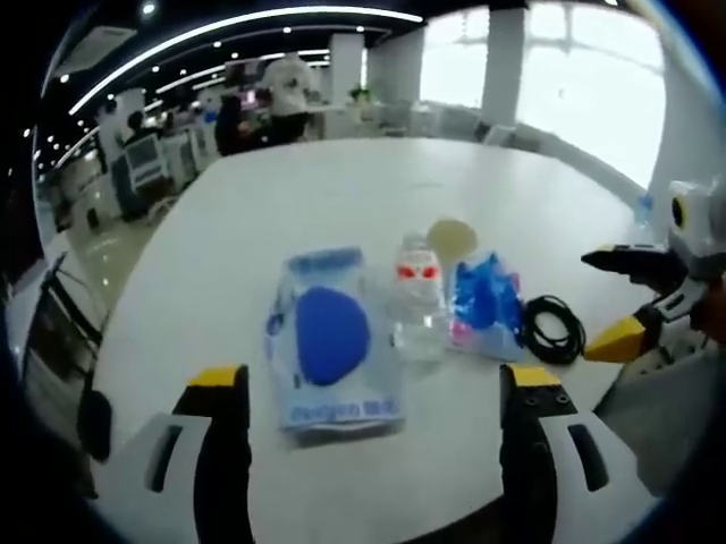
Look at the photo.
Depth to pixel 315,432, please.
About 0.165 m.
closer to camera: pixel 538,193 or pixel 521,156?
Pixel 538,193.
how far away is pixel 431,266 from pixel 315,432
About 0.200 m.
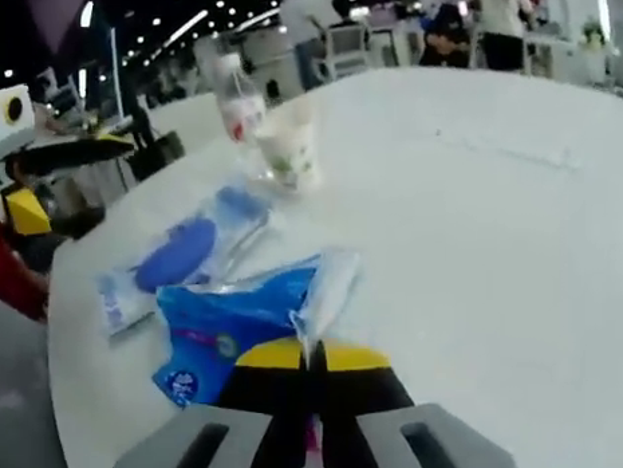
Depth to pixel 217,347, please.
About 0.143 m.
closer to camera: pixel 229,229 or pixel 192,125?
Pixel 229,229.
how far away is pixel 229,229 from pixel 528,325
About 0.270 m.
